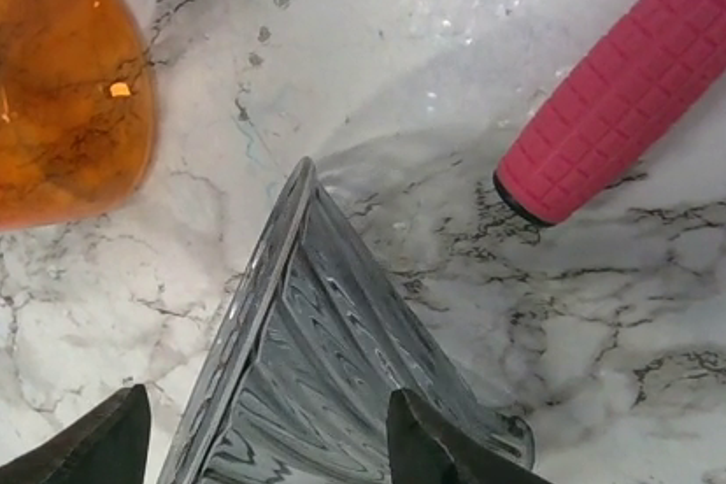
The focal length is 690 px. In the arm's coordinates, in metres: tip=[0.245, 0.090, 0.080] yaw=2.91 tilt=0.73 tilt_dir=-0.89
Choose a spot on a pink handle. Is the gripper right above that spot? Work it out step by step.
Pink handle: at (686, 28)
Where the gripper would land: (358, 333)
Offset right in the image ≈ 0.060 m
Offset up in the image ≈ 0.074 m
Image right, in the arm's axes = (cos(yaw), sin(yaw)) = (cos(2.91), sin(2.91)) = (-0.973, 0.230)
Image up, in the arm's axes = (-sin(yaw), cos(yaw)) = (-0.230, -0.973)
Move = offset right * image right + offset up * image up = 0.060 * (-0.973, 0.230) + 0.074 * (-0.230, -0.973) = (-0.075, -0.058) m
New position = tip + move = (0.245, 0.090) + (-0.075, -0.058) = (0.170, 0.032) m
Distance to move = sqrt((-0.075)^2 + (-0.058)^2) = 0.095 m
Lined up (within 0.02 m)? 0.095 >= 0.02, so no
